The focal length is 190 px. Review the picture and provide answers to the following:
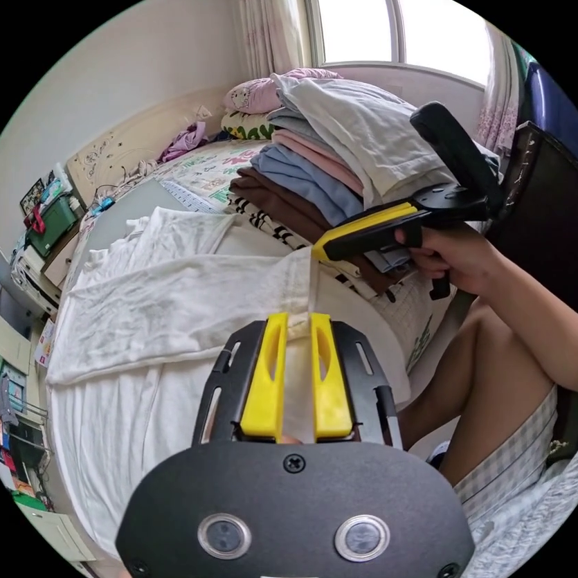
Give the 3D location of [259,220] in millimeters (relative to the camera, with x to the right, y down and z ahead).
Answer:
(-54, -127, 349)

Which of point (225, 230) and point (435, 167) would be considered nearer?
point (435, 167)

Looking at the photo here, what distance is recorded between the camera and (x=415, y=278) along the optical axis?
0.774 ft

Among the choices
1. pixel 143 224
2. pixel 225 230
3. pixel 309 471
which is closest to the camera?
pixel 309 471

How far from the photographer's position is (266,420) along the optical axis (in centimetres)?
5.8

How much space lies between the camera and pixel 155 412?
0.460 ft

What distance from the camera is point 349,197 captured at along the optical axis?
255 mm

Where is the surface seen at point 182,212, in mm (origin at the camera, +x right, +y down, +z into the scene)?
(-238, -174, 384)

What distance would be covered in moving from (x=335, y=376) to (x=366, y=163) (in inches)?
9.18

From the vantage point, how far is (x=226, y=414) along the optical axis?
0.06 meters

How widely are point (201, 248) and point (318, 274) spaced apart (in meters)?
0.20

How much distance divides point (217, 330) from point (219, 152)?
1188 millimetres

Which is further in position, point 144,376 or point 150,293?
point 150,293

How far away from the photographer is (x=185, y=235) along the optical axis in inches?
12.99

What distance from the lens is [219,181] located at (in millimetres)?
553

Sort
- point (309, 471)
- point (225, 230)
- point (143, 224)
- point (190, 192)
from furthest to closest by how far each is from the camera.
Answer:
point (190, 192), point (143, 224), point (225, 230), point (309, 471)

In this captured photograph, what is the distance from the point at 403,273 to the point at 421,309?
66 millimetres

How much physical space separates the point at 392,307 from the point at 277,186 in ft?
0.94

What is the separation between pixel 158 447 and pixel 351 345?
0.647ft

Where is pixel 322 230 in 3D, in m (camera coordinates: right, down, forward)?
(0.049, -0.087, 0.281)

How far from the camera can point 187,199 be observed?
49.7cm

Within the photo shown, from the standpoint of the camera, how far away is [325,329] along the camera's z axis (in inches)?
4.09

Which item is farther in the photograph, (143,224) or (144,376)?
(143,224)
